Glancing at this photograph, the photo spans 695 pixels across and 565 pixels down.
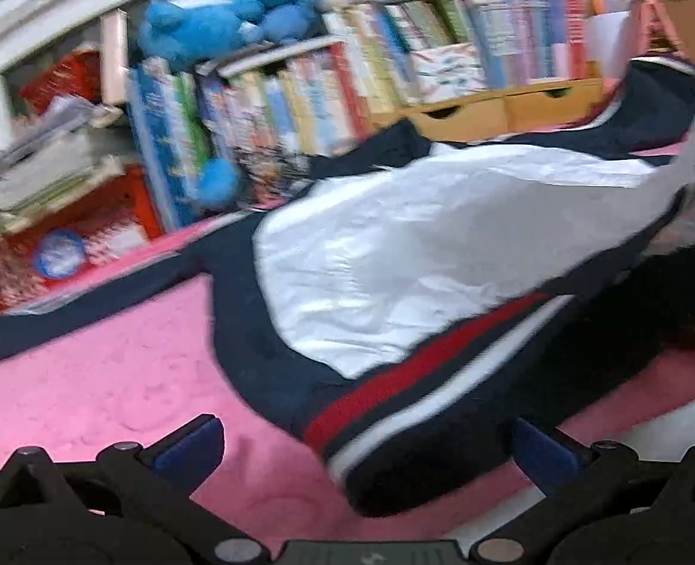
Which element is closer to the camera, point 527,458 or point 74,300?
point 527,458

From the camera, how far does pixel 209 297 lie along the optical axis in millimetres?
378

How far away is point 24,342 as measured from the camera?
16.99 inches

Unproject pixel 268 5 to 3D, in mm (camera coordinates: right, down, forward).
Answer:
(-137, -467, 644)

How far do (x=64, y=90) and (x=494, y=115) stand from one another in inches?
28.52

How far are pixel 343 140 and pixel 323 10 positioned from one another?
248mm

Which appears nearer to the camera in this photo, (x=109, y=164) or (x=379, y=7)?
(x=109, y=164)

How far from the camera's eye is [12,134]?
71.6 centimetres

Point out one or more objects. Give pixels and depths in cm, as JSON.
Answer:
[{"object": "pink blanket", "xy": [92, 379], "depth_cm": 30.8}]

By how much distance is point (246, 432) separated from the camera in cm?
20.6

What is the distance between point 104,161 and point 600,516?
2.270ft

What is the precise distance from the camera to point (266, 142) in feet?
2.31

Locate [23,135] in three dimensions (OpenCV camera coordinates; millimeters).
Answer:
(-492, -230, 523)

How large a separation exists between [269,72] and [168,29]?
0.18 m

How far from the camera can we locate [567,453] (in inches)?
3.60

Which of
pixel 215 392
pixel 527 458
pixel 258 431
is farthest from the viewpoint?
pixel 215 392

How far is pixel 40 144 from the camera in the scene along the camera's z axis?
547 mm

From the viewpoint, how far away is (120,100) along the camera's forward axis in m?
0.59
